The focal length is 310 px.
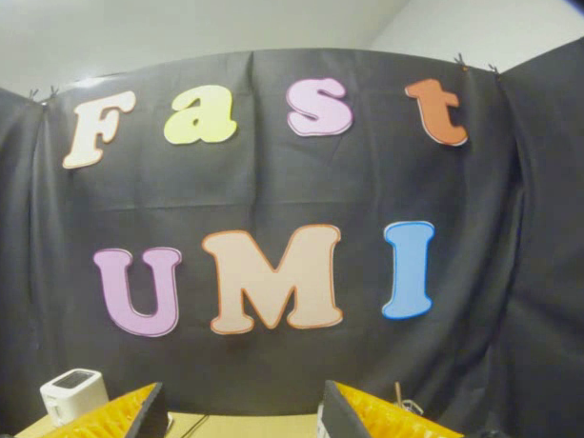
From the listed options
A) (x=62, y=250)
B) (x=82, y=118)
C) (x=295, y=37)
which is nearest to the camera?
(x=62, y=250)

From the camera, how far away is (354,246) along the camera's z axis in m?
0.824

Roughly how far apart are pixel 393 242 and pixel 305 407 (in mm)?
612

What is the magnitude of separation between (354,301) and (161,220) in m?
0.604

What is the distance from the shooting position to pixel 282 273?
2.626 ft

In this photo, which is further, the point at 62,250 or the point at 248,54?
the point at 248,54

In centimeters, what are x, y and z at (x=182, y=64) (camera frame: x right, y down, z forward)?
(-35.0, -63.5, 90.3)

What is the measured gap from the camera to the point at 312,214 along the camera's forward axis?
82.9 centimetres

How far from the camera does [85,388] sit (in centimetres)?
55.6

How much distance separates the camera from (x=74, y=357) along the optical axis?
65.8 cm

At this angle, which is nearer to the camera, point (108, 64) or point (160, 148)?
point (160, 148)

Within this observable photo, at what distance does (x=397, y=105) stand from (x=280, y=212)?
551mm

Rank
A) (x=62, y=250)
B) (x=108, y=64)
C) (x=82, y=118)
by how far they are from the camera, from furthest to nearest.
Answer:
(x=108, y=64) → (x=82, y=118) → (x=62, y=250)

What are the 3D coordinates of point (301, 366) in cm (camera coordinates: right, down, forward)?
(4.1, 46.7, 77.5)

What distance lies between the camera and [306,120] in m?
0.867

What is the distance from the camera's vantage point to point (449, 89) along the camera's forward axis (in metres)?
0.904

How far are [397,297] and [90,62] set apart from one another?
201.5 centimetres

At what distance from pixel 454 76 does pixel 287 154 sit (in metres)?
0.770

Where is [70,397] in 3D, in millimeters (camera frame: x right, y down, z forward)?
(-545, 501, 490)

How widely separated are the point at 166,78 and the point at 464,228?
110.5 cm

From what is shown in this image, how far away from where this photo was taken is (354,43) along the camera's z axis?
1813mm

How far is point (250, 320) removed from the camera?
0.782 m
